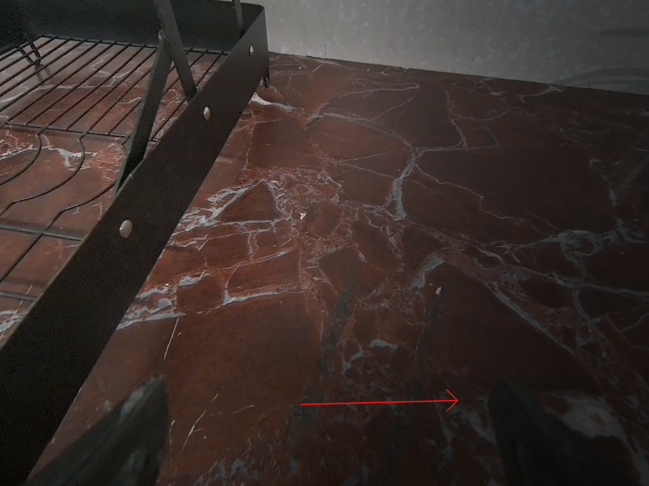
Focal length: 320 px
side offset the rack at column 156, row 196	Left by 9.6cm
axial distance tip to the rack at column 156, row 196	9.9cm
